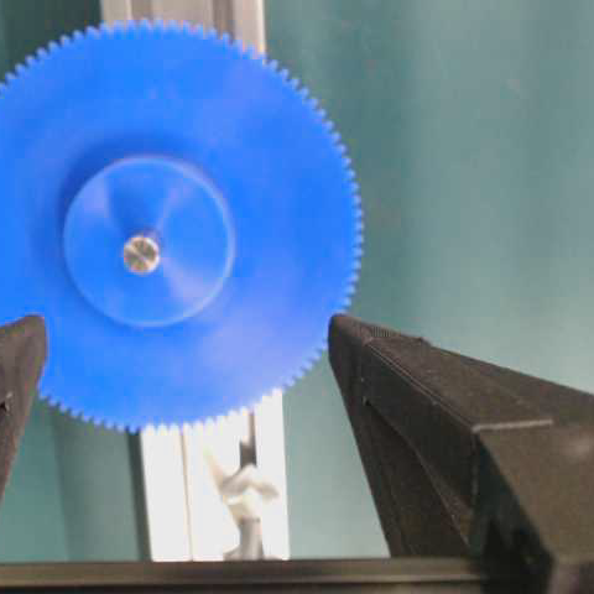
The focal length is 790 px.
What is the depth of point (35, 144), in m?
0.282
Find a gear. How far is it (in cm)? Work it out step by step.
Location: (235, 187)
Edges: (126, 25), (180, 424)
Apparent size = √((180 − 126)² + (424 − 25)²) = 403 px
Real size ≈ 14.8 cm
Distance from the camera = focal length × real size ÷ apparent size = 790 × 14.8 ÷ 403 = 29.0 cm
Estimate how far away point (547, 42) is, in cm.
31.5
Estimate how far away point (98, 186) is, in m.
0.277
